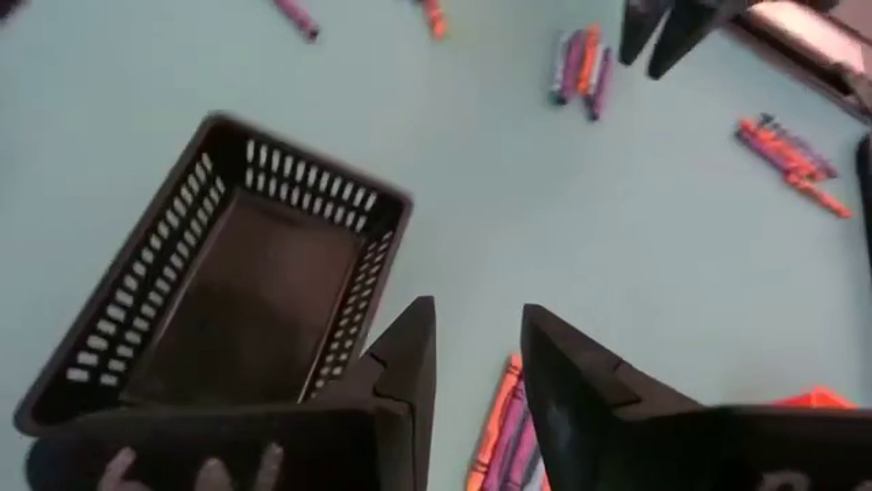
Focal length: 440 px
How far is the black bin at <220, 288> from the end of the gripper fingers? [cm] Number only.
19.2
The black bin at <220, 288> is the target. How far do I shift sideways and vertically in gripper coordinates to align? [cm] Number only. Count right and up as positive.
-13.5, -5.2
